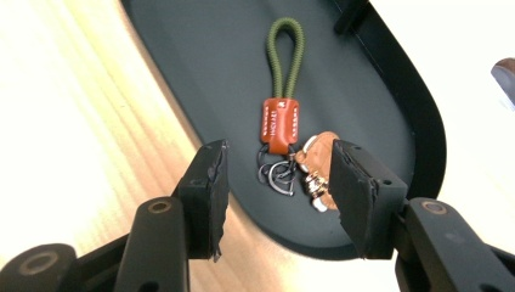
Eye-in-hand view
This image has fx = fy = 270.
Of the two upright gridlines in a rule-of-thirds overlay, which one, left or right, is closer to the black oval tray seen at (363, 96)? right
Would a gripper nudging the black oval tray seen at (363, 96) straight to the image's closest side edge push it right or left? right
